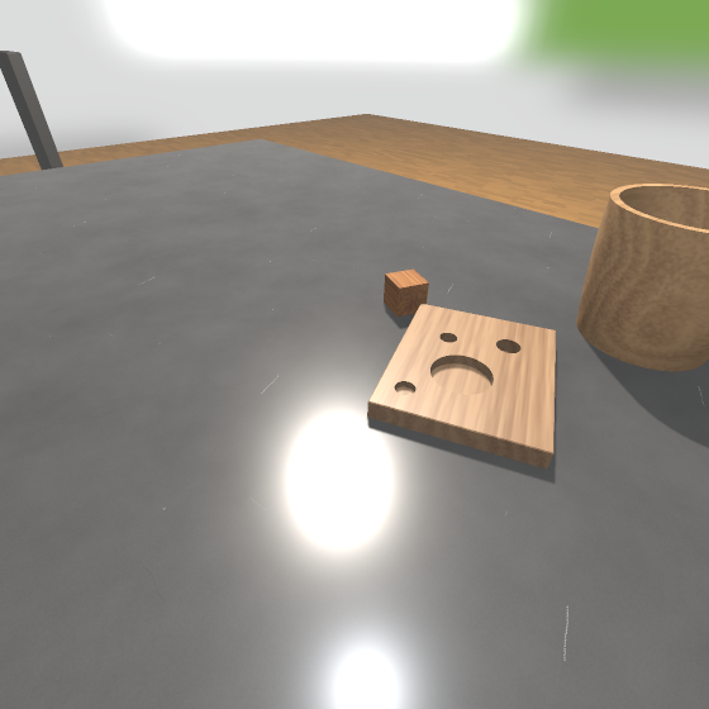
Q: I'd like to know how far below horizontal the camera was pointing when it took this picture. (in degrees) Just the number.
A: 37
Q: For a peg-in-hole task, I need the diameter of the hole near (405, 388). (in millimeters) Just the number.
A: 11
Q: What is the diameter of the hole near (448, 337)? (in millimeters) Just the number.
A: 11
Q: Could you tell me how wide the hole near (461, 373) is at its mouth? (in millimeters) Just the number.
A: 35
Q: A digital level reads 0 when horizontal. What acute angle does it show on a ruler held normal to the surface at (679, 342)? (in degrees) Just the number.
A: 7
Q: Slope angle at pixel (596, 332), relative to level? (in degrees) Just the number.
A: 82
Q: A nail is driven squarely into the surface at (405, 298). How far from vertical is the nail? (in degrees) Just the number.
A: 90
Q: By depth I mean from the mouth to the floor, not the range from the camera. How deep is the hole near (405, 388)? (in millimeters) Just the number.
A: 4
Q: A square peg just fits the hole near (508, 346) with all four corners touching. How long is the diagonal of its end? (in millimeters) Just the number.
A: 15
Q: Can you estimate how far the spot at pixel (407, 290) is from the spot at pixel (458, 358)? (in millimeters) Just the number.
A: 68
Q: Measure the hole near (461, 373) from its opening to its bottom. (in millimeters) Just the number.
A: 6
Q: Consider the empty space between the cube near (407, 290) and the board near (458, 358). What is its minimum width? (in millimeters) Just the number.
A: 5
